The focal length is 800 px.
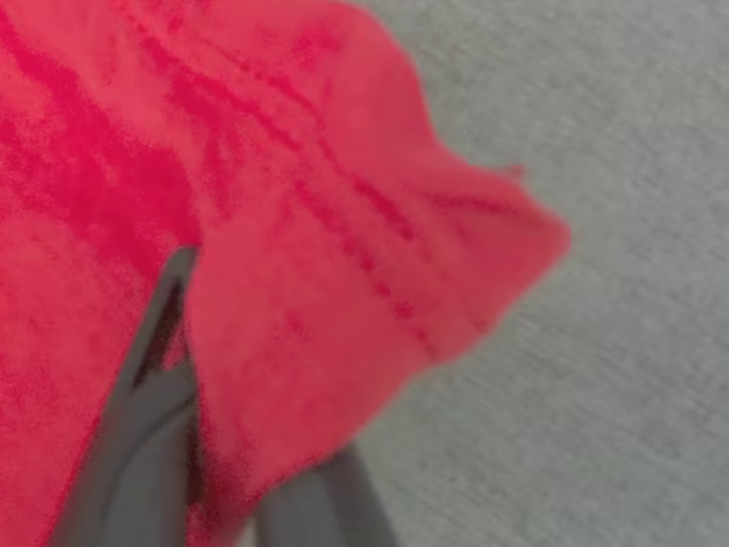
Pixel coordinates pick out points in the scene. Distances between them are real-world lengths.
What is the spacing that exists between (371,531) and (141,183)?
97 millimetres

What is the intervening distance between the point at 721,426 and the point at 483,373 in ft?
0.189

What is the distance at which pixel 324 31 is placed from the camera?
0.151 meters

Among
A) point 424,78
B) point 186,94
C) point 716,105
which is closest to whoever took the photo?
point 186,94

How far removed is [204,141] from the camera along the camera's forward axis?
14.5 centimetres

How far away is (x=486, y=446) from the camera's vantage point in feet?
0.576

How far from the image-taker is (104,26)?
0.476 feet

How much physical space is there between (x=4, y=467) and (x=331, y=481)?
0.333 feet

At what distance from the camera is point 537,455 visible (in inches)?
7.06

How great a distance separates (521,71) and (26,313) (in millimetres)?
116

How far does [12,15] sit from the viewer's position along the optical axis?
142 mm

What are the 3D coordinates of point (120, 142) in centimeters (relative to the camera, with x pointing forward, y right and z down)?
(14.6, -4.7, -2.5)

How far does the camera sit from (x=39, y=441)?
14.8 cm

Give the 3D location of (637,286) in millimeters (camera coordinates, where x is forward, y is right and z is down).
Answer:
(185, 58, 2)

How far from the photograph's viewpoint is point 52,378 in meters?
0.148

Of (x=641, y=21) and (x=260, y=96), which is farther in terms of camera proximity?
(x=641, y=21)

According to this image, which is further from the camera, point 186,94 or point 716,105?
point 716,105

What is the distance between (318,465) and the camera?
2.90 inches

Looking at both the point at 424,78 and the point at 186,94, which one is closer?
the point at 186,94

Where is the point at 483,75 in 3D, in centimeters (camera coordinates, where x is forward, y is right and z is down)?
(17.3, 2.5, -4.3)

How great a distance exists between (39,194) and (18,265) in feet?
0.049

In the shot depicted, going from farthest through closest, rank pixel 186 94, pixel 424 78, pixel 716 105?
1. pixel 716 105
2. pixel 424 78
3. pixel 186 94

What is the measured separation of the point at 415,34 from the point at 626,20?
1.95 inches
